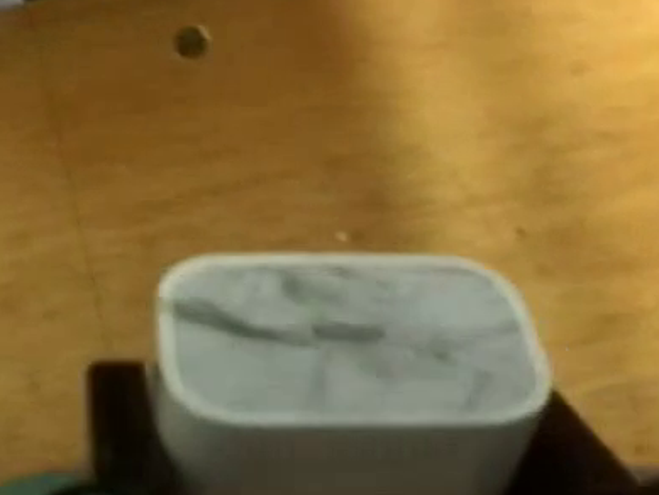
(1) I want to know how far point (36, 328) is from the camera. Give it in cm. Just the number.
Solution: 31.8
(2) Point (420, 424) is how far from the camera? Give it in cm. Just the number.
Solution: 14.4
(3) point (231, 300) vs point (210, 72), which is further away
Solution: point (210, 72)
